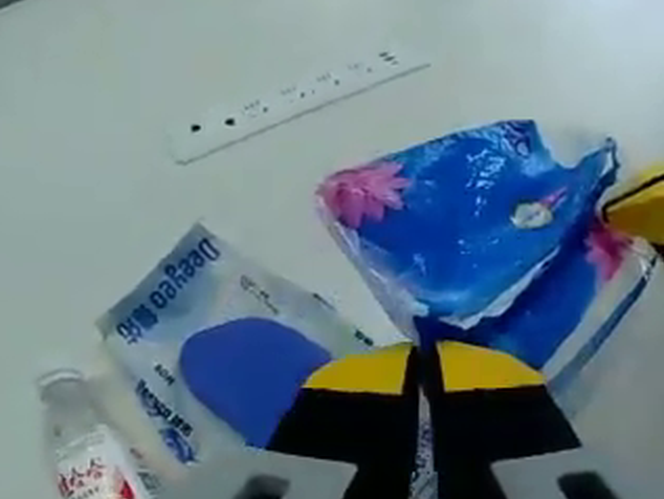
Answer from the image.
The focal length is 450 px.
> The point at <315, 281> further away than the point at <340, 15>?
No.
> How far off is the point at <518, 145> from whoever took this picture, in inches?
6.6
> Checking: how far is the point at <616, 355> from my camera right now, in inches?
10.3
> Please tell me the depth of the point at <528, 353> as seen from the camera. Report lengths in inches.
5.3
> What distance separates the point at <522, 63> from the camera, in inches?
18.6
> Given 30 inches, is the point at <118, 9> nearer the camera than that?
Yes.
